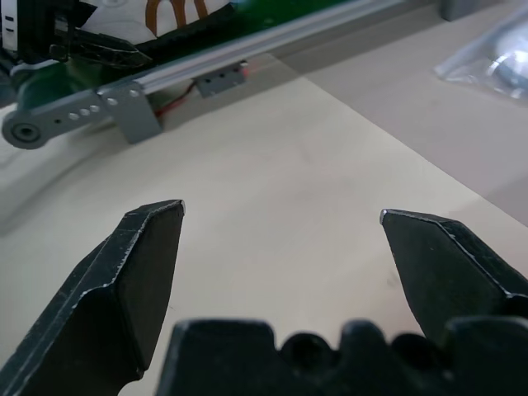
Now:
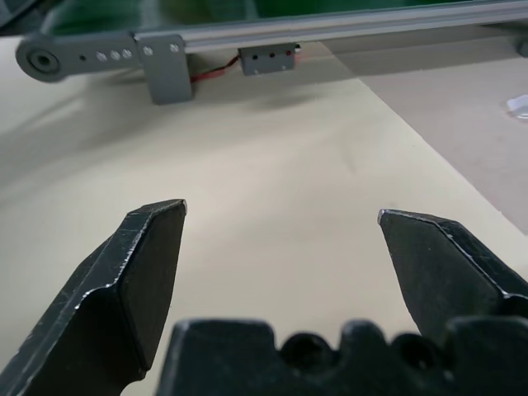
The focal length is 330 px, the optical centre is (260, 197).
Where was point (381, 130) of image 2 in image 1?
[330, 120]
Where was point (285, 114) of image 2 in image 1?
[244, 125]
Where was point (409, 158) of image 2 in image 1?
[357, 140]
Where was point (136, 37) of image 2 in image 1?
[99, 92]
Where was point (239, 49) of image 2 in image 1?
[193, 78]
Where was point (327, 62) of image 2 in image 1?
[274, 68]
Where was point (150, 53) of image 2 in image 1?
[114, 102]
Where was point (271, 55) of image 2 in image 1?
[222, 76]
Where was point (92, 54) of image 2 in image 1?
[65, 115]
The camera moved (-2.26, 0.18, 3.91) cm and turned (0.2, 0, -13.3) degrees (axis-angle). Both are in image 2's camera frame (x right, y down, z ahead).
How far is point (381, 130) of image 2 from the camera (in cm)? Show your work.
Same point in image 1: (330, 120)
Lens distortion: small
Without the rotation = (330, 120) rotated by (-0.2, 0, 13.3) degrees = (346, 139)
Disparity in x = 346 - 381 = -35 px
Pixels from centre = 346 - 260 = 86 px
Depth = (focal length * move right - pixels from centre * move ahead) / disparity = (330 * (-2.26) - 86 * 3.91) / (-35) = (-745.8 - 336.26) / (-35) = -1082.06 / (-35) = 30.9 cm
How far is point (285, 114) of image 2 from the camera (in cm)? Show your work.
Same point in image 1: (244, 125)
Lens distortion: small
Without the rotation = (244, 125) rotated by (-0.2, 0, 13.3) degrees = (261, 124)
Disparity in x = 261 - 285 = -24 px
Pixels from centre = 261 - 260 = 1 px
Depth = (focal length * move right - pixels from centre * move ahead) / disparity = (330 * (-2.26) - 1 * 3.91) / (-24) = (-745.8 - 3.91) / (-24) = -749.71 / (-24) = 31.2 cm
